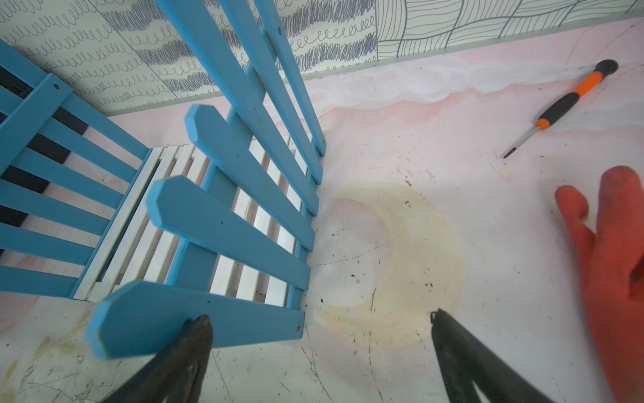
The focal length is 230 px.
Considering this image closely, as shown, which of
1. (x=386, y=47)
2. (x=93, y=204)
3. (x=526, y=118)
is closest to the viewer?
(x=526, y=118)

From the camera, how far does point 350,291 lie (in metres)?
0.21

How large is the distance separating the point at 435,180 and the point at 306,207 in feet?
0.45

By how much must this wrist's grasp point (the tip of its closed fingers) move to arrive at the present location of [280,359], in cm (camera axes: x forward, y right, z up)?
(10.4, -3.5, -8.3)

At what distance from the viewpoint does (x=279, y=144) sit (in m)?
0.17

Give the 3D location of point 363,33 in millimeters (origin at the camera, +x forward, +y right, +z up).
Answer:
(329, 65, 222)

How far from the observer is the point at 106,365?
241 millimetres

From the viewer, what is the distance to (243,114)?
131 mm

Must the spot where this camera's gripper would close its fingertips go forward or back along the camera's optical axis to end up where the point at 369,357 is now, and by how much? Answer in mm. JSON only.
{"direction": "forward", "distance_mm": 88}

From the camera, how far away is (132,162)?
39.2cm

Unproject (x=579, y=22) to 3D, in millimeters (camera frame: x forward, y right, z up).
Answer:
(285, 332, 207)

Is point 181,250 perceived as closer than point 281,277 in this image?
Yes

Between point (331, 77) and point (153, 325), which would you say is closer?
point (153, 325)

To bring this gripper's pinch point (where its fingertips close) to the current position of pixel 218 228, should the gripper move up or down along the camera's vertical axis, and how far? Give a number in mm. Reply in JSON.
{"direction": "up", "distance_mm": 37}

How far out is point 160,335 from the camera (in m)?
0.08

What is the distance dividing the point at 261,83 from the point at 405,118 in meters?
0.19

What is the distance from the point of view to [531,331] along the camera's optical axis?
0.539ft

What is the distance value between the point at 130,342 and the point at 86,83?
632 mm

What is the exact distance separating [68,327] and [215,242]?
1.090 ft

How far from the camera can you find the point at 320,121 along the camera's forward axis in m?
0.32

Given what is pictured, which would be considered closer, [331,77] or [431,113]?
[431,113]

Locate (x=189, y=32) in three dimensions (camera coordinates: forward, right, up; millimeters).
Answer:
(94, -54, 64)

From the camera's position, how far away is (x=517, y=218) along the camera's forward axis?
19.8 centimetres

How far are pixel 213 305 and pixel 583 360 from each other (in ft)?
0.78

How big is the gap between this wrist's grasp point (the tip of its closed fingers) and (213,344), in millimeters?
51

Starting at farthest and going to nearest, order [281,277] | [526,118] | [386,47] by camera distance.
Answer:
[386,47] > [526,118] > [281,277]

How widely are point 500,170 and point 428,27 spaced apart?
0.716 feet
